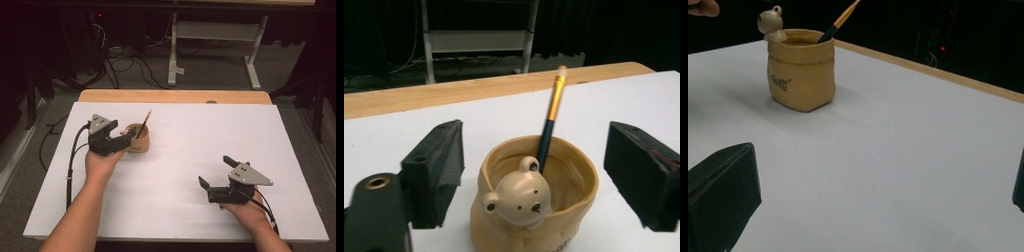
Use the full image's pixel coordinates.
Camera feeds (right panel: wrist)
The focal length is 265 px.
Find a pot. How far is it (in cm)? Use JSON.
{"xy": [802, 76], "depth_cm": 28.6}
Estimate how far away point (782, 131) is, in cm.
27.6
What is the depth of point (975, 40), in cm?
157.7
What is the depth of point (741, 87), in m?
0.357
